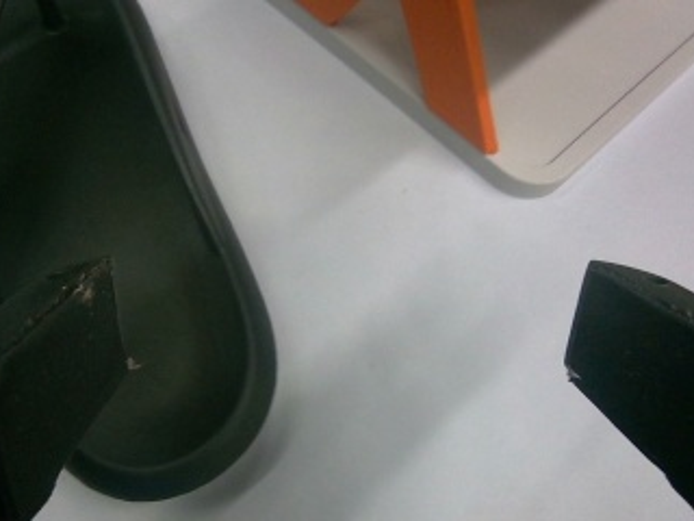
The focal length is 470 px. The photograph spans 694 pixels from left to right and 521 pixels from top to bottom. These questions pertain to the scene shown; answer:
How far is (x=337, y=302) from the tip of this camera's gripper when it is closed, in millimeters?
83

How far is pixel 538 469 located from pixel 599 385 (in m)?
0.105

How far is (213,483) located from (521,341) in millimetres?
131

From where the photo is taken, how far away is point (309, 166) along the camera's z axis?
0.731ft

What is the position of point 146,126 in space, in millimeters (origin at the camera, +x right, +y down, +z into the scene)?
(-93, -62, 210)

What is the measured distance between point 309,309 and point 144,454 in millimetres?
81

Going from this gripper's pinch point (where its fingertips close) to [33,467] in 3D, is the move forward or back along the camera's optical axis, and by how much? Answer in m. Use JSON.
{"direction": "back", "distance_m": 0.054}

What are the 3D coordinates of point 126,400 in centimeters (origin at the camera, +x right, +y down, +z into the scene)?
(-7.7, 4.9, 15.8)

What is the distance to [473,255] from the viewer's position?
0.211 m

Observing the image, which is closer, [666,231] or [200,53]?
[666,231]

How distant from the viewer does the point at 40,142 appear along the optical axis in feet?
0.669

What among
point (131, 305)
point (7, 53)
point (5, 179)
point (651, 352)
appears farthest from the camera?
point (7, 53)

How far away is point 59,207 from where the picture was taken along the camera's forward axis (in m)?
0.192

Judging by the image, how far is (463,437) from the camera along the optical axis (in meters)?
0.179

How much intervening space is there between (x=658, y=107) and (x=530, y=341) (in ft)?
0.491

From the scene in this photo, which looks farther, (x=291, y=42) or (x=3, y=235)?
(x=291, y=42)

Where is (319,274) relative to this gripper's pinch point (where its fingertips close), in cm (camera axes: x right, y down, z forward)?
(-1.0, -0.2, 8.7)

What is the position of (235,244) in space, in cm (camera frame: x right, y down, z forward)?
(-4.7, -0.7, 19.2)

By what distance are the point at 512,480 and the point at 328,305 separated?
0.093 metres

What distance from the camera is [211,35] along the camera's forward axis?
0.829 feet

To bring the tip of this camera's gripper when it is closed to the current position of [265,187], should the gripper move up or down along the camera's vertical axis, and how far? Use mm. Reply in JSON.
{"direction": "up", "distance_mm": 41}

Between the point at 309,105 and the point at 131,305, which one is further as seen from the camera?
the point at 309,105

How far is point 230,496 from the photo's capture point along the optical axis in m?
0.164

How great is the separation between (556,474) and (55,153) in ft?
0.804

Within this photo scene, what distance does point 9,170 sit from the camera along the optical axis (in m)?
0.197

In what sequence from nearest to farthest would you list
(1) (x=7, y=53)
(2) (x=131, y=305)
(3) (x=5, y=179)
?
(2) (x=131, y=305) < (3) (x=5, y=179) < (1) (x=7, y=53)

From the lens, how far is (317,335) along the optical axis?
0.624ft
